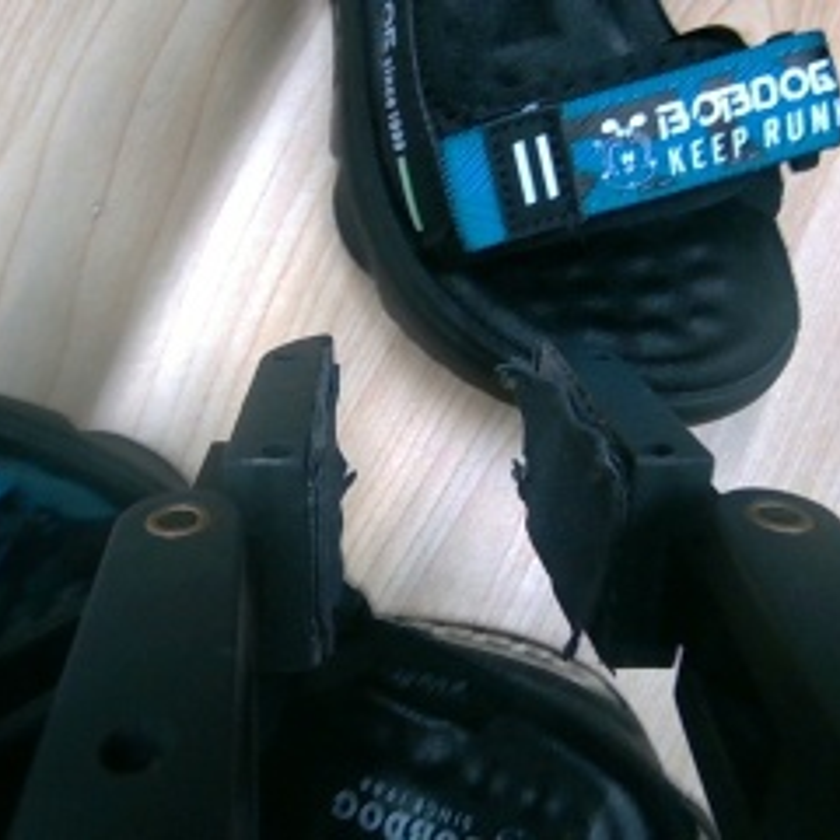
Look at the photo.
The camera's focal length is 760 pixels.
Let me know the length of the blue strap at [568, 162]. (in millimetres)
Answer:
65 millimetres
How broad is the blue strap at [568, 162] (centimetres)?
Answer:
1.8 centimetres
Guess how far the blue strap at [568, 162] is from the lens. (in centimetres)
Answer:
12.3 centimetres
